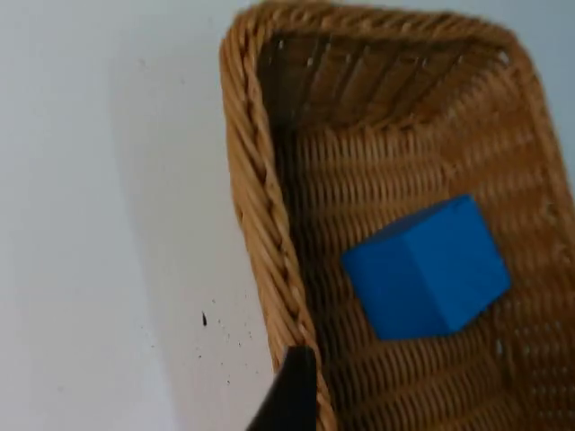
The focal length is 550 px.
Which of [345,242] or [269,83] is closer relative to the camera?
[269,83]

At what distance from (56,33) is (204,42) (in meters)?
0.070

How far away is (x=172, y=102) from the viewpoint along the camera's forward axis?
0.857ft

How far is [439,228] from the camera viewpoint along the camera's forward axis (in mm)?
244

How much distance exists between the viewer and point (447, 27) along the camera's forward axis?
0.266 metres

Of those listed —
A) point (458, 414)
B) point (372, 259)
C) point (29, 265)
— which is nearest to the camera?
point (29, 265)

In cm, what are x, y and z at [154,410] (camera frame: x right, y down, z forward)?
(-5.7, 7.8, 23.2)

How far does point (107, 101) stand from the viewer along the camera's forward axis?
245mm

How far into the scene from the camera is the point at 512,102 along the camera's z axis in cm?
29.7

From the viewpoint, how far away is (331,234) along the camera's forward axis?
28.1 cm

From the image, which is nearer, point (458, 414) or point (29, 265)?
point (29, 265)

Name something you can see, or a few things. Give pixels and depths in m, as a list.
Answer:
- blue cube [425,267]: 0.236 m
- basket [269,233]: 0.196 m

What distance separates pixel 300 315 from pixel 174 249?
0.267 ft

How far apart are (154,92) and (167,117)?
0.042 feet

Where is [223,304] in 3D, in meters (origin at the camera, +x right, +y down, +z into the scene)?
(-0.031, 0.037, 0.255)

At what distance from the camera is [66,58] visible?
24.0 cm

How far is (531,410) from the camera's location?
30.4cm

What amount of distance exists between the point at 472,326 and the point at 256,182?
0.180 meters
